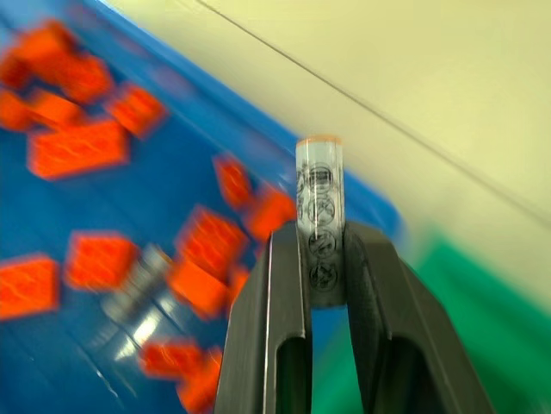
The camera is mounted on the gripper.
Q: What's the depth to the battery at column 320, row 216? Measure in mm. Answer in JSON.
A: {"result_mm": 90}
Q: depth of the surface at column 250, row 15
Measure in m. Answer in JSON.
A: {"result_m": 0.296}
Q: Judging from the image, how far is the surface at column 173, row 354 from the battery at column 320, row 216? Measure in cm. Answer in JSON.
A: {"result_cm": 14.7}
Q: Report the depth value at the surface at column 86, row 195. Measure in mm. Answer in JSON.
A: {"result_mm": 228}
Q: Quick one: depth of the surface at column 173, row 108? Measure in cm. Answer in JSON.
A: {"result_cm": 24.4}
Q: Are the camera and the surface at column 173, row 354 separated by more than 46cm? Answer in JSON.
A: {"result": false}
